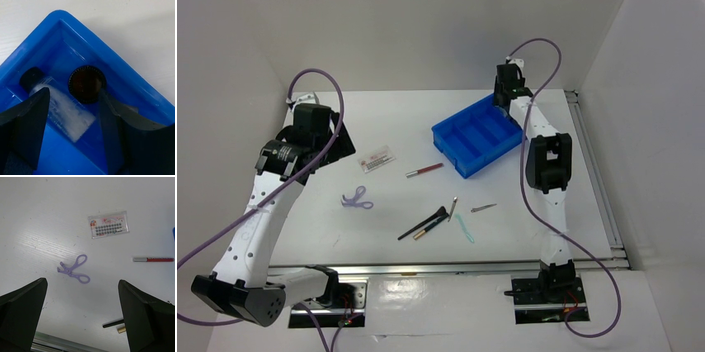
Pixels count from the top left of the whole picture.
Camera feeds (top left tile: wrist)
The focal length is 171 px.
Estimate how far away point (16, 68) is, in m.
0.152
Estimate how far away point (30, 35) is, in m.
0.149
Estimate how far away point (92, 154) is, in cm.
18.6
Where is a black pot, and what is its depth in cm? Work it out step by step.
Location: (86, 83)
Endpoints: (77, 99), (96, 68)
Apparent size = √((96 - 77)² + (99 - 68)²) = 36 px
True size ≈ 4.2 cm
Distance = focal length · true size / apparent size = 171 · 4.2 / 36 = 20.0 cm
